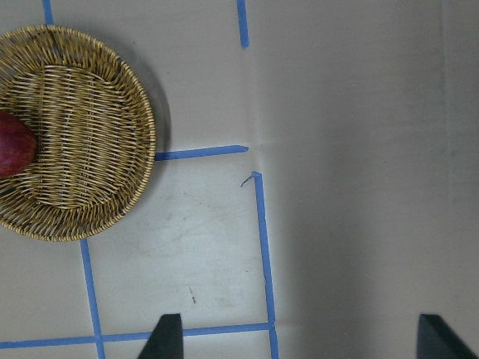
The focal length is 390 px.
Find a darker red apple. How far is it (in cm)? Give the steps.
Location: (13, 138)
Opposite edges: (14, 116), (14, 174)
Size in pixels = 174 - 116 = 58 px
Actual size ≈ 6.6 cm
Depth = focal length · actual size / size in pixels = 390 · 6.6 / 58 = 44.4 cm
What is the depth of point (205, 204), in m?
0.493
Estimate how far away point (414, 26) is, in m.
0.452
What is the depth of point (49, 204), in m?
0.483
